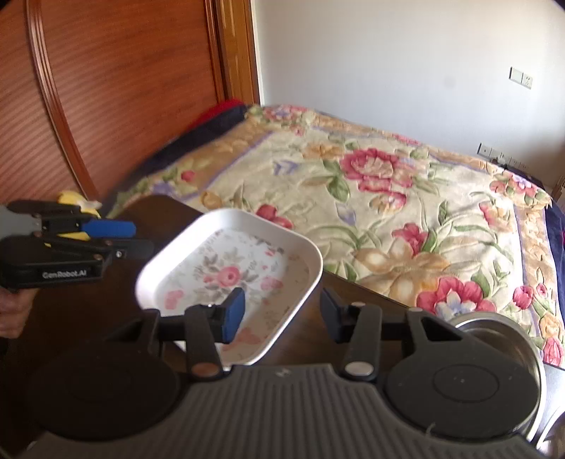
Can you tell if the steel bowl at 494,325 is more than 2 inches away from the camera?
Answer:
Yes
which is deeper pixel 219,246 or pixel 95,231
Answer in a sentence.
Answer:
From the camera's viewpoint, the farther of pixel 219,246 and pixel 95,231 is pixel 219,246.
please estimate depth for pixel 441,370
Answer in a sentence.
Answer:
The distance between the camera and pixel 441,370 comes out to 1.9 inches.
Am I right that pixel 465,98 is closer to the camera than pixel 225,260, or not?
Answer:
No
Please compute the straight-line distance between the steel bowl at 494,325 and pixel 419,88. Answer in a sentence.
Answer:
Pixel 419,88 lies at a distance from the steel bowl at 494,325 of about 67.7 inches.
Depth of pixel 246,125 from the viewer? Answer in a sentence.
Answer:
Seen from the camera, pixel 246,125 lies at a depth of 39.4 inches.
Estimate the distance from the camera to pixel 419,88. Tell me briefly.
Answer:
The depth of pixel 419,88 is 52.9 inches.
